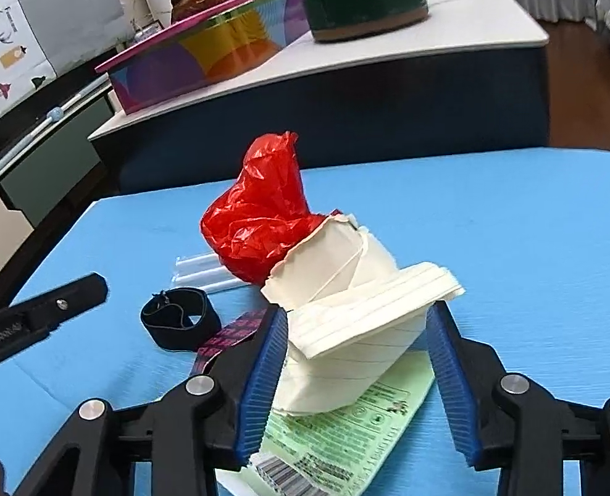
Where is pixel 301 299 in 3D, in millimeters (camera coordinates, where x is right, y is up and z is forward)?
(-2, -26, 189)

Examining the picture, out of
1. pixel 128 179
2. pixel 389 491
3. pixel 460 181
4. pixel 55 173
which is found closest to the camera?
pixel 389 491

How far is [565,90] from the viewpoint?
3.008 ft

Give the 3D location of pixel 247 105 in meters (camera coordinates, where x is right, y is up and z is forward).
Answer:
(-0.059, 0.139, 0.355)

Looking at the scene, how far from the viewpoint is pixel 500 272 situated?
0.21 meters

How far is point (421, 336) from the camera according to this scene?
0.19m

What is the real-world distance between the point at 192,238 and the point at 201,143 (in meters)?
0.12

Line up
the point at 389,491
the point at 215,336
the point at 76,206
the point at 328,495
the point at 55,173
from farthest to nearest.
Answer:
the point at 76,206, the point at 55,173, the point at 215,336, the point at 389,491, the point at 328,495

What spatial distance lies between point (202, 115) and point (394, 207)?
23.4cm

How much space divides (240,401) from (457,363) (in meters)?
0.05

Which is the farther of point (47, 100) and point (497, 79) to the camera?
point (47, 100)

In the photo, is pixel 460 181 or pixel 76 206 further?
pixel 76 206

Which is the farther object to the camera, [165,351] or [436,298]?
[165,351]

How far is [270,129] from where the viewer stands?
0.36 metres

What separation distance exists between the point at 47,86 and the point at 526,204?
1.66 meters

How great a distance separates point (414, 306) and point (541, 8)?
2135 mm

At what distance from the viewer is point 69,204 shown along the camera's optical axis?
49.52 inches

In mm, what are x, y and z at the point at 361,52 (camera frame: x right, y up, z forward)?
(46, 173, 301)

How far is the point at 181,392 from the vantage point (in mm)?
78

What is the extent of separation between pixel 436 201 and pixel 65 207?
4.641ft

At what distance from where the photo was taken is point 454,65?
0.26m

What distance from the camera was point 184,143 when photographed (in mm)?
419

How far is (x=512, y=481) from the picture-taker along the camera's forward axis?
49 mm
